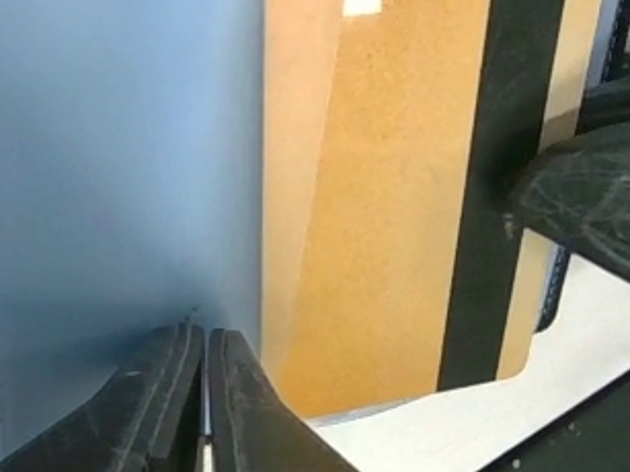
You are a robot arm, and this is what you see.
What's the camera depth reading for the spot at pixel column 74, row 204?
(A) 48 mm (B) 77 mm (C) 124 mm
C
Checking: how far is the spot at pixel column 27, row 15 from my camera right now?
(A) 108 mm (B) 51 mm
A
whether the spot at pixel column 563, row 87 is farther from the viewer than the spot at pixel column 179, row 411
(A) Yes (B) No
A
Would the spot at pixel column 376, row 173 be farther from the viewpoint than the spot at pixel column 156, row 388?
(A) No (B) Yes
B
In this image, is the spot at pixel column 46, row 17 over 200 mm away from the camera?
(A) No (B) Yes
A
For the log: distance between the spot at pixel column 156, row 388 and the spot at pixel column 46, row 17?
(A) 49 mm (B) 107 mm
A
